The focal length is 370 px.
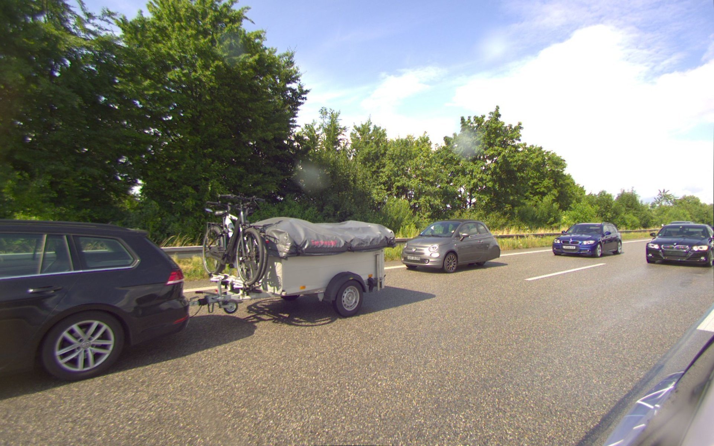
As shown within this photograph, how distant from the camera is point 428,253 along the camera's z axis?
1037 centimetres

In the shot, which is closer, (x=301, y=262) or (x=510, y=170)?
(x=301, y=262)

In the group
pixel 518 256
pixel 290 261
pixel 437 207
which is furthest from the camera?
pixel 437 207

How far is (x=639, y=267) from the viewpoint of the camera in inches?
454

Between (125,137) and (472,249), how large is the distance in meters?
11.1

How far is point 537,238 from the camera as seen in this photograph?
2199 centimetres

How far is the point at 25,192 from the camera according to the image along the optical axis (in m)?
9.88

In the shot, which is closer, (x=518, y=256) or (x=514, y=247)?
(x=518, y=256)

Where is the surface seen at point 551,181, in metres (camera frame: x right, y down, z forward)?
(21.29, -3.84, 39.40)

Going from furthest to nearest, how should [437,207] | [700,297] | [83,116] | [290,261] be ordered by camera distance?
[437,207] → [83,116] → [700,297] → [290,261]

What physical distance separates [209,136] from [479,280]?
9853 mm

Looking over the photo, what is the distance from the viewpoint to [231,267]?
5613mm

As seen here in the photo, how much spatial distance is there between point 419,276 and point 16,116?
11.7 metres

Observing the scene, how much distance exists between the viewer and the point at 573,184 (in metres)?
44.9

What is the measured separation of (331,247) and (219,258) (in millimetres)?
1846

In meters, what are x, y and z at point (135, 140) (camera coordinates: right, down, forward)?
(-7.15, -2.50, 12.21)

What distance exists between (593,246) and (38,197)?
19.0 metres

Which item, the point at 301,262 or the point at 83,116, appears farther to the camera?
the point at 83,116

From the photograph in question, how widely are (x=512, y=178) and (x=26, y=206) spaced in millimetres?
26353

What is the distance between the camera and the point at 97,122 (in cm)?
1159

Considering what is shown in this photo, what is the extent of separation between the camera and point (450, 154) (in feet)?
90.4

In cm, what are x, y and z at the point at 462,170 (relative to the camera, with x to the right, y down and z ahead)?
(803, -337, 2692)

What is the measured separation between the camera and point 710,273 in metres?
10.2
